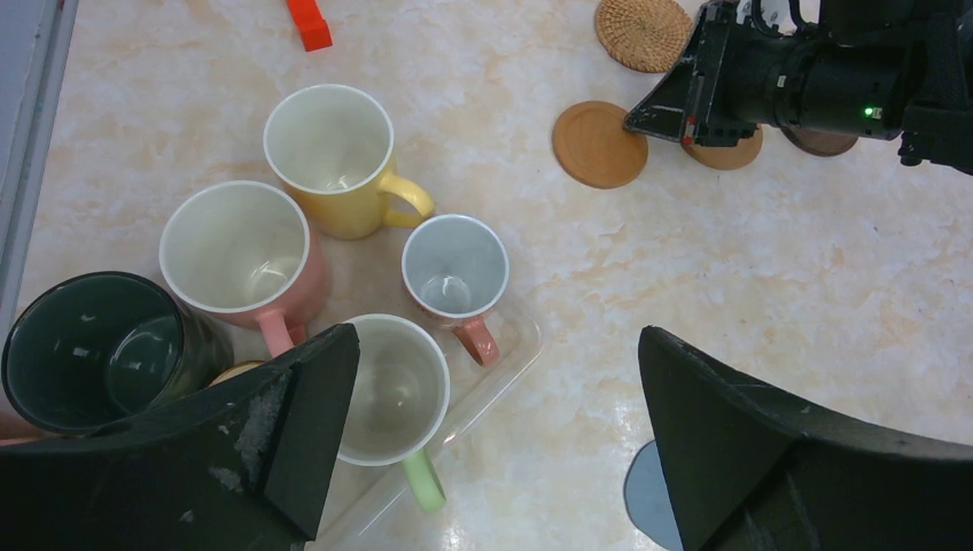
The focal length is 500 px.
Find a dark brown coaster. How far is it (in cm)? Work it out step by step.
Pixel: (819, 144)
Endpoints: (788, 139), (851, 148)
Span in pixels = √((851 - 788)² + (148 - 139)²) = 64 px
Physical span ≈ 6.7 cm
Depth = focal length × physical span / span in pixels = 500 × 6.7 / 64 = 52.3 cm
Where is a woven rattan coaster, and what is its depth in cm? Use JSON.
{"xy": [643, 28], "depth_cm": 50.4}
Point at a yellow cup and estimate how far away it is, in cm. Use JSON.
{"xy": [329, 134], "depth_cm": 36.2}
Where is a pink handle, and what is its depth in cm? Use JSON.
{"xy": [474, 335], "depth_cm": 31.9}
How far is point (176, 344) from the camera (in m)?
0.354
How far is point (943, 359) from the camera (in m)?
0.439
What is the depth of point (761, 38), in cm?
34.5
